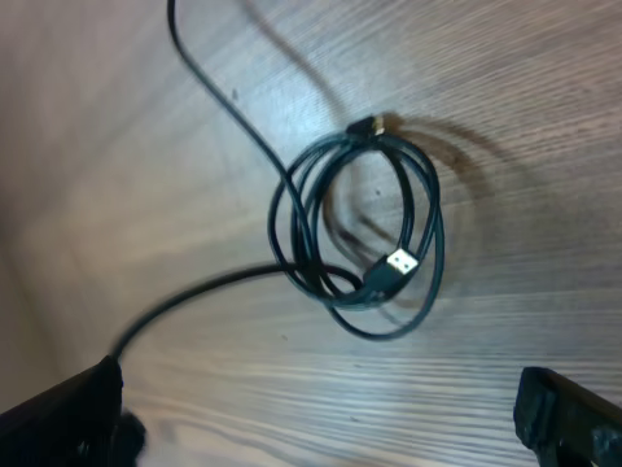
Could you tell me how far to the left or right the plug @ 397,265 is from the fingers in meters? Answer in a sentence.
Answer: For the fingers to line up with the plug @ 397,265, the hand should shift 0.050 metres right.
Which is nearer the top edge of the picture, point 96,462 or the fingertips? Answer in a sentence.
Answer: The fingertips are closer to the top edge than point 96,462.
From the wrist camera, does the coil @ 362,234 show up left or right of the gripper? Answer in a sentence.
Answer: Horizontally, the coil @ 362,234 is offset from the gripper to the right.
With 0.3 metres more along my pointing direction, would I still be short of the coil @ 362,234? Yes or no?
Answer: no
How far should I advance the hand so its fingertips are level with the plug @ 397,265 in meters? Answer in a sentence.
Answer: To be level with the plug @ 397,265, the gripper must still advance 0.189 metres.
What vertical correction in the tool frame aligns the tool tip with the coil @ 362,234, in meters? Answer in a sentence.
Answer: For the arm to point straight at the coil @ 362,234, its up/down shift in the gripper's own frame is 0.061 metres down.
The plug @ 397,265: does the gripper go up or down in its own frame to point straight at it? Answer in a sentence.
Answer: To aim directly at the plug @ 397,265, the end effector must shift, in its own frame, down.
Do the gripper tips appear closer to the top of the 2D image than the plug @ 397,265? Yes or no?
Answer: No.
